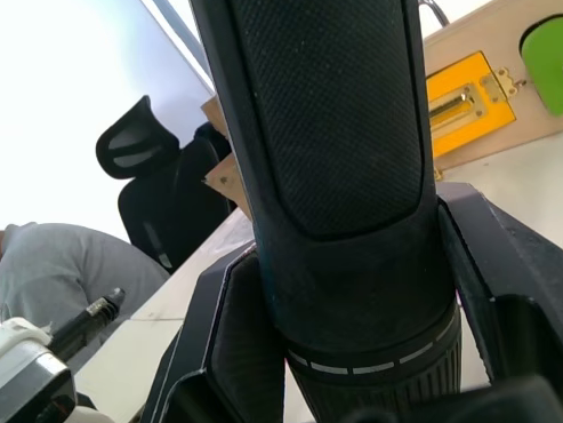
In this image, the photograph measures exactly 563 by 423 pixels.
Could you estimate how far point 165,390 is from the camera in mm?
62

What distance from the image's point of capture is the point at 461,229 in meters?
0.067

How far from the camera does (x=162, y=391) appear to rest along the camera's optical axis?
62mm

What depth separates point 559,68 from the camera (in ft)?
1.143

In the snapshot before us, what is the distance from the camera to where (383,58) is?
0.198 ft

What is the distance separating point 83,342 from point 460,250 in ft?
0.500

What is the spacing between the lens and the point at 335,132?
0.062 meters

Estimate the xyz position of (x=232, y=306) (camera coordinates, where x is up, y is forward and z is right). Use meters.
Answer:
(-0.015, 0.073, -0.008)

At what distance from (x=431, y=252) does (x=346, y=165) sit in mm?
23

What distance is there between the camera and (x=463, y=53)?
1.270 ft

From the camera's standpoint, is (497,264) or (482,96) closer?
(497,264)

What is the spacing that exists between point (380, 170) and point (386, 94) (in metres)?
0.011

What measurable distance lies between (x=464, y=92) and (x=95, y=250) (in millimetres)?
852

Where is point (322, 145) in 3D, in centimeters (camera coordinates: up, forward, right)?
(0.9, 6.2, 0.6)

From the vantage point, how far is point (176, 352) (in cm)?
6.7

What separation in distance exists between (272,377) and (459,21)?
38.5cm

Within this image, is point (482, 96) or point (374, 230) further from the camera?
point (482, 96)

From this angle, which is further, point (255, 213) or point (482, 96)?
point (482, 96)

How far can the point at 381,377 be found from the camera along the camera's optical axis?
3.13 inches

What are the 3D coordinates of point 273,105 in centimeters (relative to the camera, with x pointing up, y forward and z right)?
(1.4, 6.1, -0.1)

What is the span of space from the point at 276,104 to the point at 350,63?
11 millimetres
